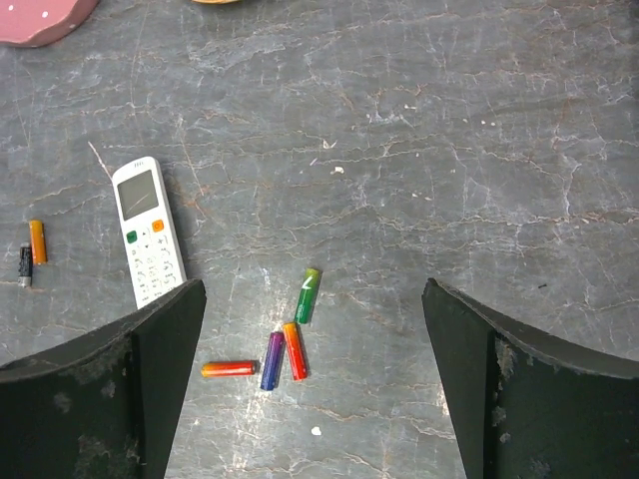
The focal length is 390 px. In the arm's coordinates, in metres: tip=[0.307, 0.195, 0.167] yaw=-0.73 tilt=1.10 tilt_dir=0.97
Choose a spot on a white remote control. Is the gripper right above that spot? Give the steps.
White remote control: at (152, 246)
Where the gripper would land: (361, 304)
Error right in the image ≈ -0.169 m
Error up in the image ≈ 0.048 m
Image right, in the arm's axes = (cos(yaw), sin(yaw)) = (cos(-0.73), sin(-0.73)) = (0.745, -0.667)
Image up, in the arm's axes = (-sin(yaw), cos(yaw)) = (0.667, 0.745)
Move = error right * image right + error up * image up = -0.169 * (0.745, -0.667) + 0.048 * (0.667, 0.745) = (-0.094, 0.148) m
Goal = tip + move = (0.307, 0.195) + (-0.094, 0.148) = (0.213, 0.343) m
Length of the move = sqrt((-0.094)^2 + 0.148^2) = 0.175 m
Lined up (within 0.02 m)? 0.175 >= 0.02, so no
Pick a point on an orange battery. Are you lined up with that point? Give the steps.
Orange battery: at (36, 229)
Where the gripper would land: (361, 304)
Error right in the image ≈ -0.310 m
Error up in the image ≈ 0.076 m
Image right, in the arm's axes = (cos(yaw), sin(yaw)) = (cos(-0.73), sin(-0.73)) = (0.745, -0.667)
Image up, in the arm's axes = (-sin(yaw), cos(yaw)) = (0.667, 0.745)
Move = error right * image right + error up * image up = -0.310 * (0.745, -0.667) + 0.076 * (0.667, 0.745) = (-0.180, 0.263) m
Goal = tip + move = (0.307, 0.195) + (-0.180, 0.263) = (0.127, 0.458) m
Length of the move = sqrt((-0.180)^2 + 0.263^2) = 0.319 m
Lined up (within 0.02 m)? 0.319 >= 0.02, so no
